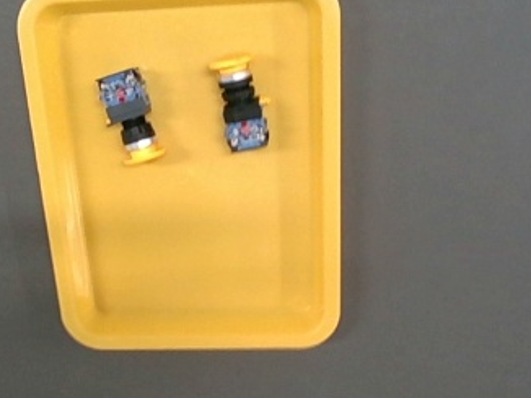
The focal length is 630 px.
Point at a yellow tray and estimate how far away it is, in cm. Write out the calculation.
Position in the image: (201, 247)
Edge pixels: (38, 162), (339, 158)
Apparent size = √((339 − 38)² + (162 − 158)²) = 301 px
True size ≈ 26.5 cm
Depth = focal length × true size / apparent size = 630 × 26.5 / 301 = 55.5 cm
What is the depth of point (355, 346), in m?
0.623
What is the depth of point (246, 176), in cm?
57.5
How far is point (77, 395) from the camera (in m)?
0.671
